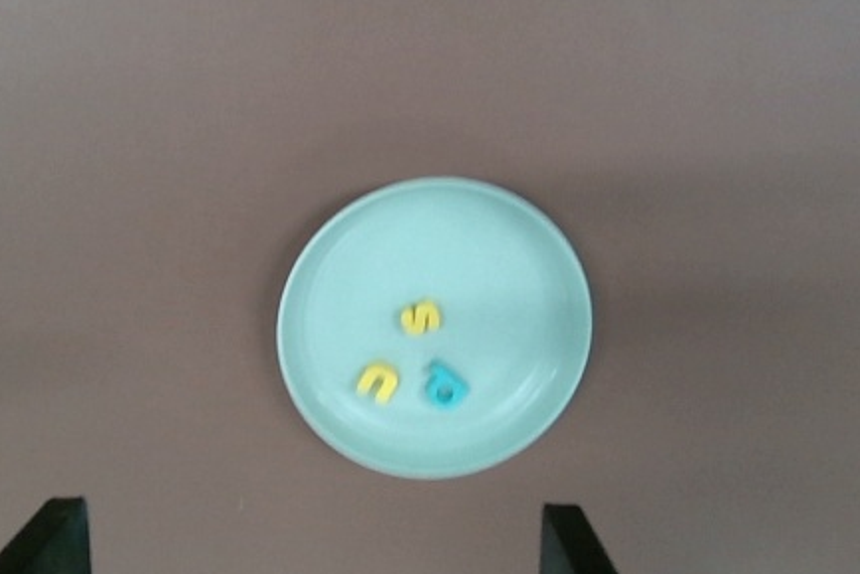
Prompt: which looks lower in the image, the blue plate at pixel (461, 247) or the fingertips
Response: the fingertips

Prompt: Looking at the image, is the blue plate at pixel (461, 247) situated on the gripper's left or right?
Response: right

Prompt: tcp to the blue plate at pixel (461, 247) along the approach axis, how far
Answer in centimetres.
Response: 32.9 centimetres

